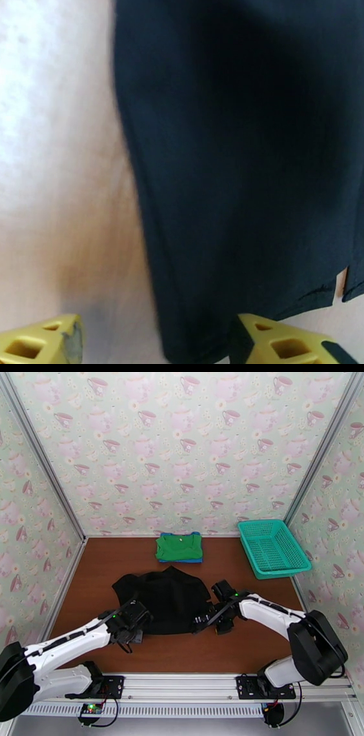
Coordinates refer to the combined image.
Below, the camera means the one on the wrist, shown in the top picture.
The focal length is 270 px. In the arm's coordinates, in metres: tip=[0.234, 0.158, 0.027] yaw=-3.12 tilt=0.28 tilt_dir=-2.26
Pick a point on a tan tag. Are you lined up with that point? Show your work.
Tan tag: pixel (340, 285)
Going straight down, the gripper lands at: (161, 290)
Gap right in the picture ≈ 0.112 m
Gap up in the picture ≈ -0.025 m
Picture right, in the arm's axes = (cos(yaw), sin(yaw)) = (cos(-3.12), sin(-3.12)) = (-1.000, -0.022)
Picture up, in the arm's axes = (-sin(yaw), cos(yaw)) = (0.022, -1.000)
Move = gap right × picture right + gap up × picture up = 0.112 × (-1.000, -0.022) + (-0.025) × (0.022, -1.000) = (-0.113, 0.023) m
Goal = tip + move = (0.234, 0.158) + (-0.113, 0.023) = (0.121, 0.181) m
Length of the move = √((-0.113)² + 0.023²) = 0.115 m
Lined up (within 0.02 m)? 0.115 ≥ 0.02, so no
